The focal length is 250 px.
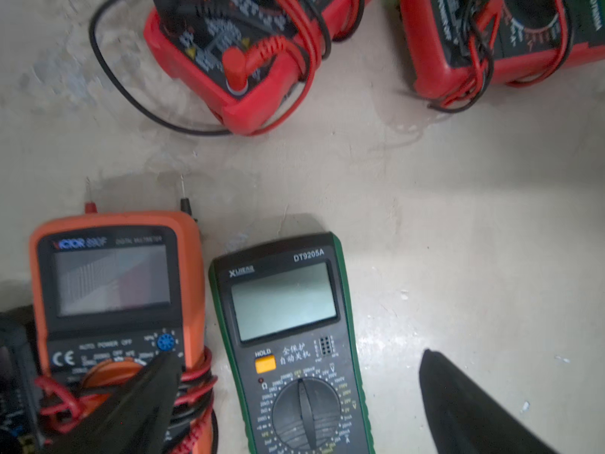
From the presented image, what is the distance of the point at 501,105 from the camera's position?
199 mm

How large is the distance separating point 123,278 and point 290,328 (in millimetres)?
95

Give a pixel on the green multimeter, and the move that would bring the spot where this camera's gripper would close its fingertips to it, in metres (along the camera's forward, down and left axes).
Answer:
(283,299), offset (0.061, -0.006, 0.011)

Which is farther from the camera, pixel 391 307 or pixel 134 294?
pixel 391 307

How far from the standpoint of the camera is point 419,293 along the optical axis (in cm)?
19.6

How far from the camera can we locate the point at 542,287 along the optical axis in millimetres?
209

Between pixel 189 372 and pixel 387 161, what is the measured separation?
179mm

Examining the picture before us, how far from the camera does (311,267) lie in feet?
0.522

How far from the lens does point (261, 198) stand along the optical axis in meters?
0.179

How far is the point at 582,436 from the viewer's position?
0.715ft

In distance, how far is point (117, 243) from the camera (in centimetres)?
12.9

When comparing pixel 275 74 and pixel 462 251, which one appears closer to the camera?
pixel 275 74

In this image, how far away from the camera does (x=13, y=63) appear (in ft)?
0.513

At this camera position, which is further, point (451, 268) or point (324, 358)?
point (451, 268)

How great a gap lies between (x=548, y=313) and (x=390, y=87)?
0.701ft

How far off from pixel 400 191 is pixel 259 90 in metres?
0.121

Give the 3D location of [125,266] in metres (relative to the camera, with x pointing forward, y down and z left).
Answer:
(0.131, 0.019, 0.091)

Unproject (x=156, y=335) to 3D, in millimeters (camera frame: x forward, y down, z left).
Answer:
(133, 52, 76)
